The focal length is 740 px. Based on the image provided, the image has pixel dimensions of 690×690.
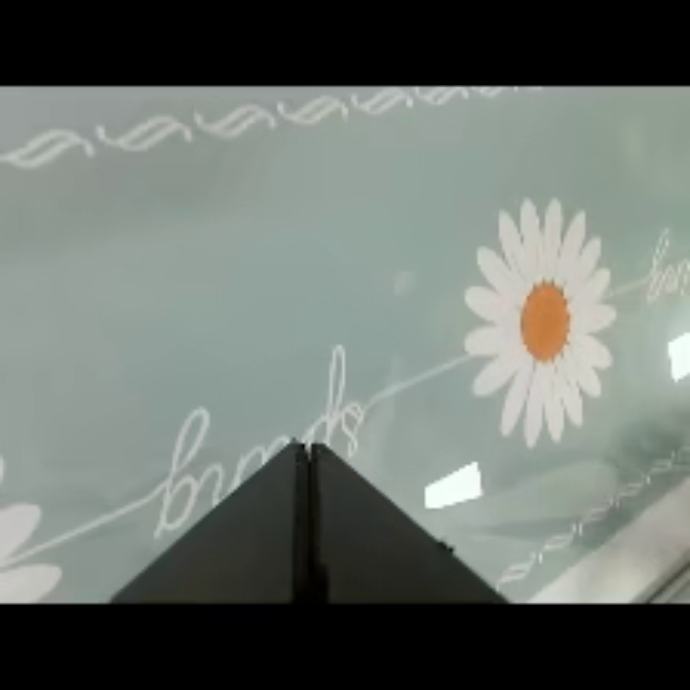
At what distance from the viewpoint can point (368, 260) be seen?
29.7cm

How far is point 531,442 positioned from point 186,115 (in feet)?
0.751

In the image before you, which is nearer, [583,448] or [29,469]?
[29,469]

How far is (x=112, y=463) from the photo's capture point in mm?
240

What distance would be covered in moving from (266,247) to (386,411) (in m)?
0.088

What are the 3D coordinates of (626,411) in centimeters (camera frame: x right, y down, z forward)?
(17.3, 3.1, 41.9)

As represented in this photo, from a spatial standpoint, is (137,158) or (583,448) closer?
(137,158)

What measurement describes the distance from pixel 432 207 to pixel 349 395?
0.293ft

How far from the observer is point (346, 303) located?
0.959ft

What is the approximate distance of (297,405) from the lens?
282mm

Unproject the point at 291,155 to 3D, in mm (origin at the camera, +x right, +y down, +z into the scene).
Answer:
(-11, -74, 272)

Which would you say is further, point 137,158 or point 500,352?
point 500,352

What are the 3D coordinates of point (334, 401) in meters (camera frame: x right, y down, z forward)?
(0.005, 0.018, 0.292)

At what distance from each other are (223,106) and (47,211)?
0.236ft

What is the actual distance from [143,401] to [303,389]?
0.213 ft

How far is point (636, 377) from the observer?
42.3cm

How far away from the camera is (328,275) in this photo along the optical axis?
0.938ft

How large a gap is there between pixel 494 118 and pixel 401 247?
81mm

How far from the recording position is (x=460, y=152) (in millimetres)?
323

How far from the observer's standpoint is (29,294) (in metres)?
0.221

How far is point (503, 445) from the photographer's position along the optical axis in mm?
356
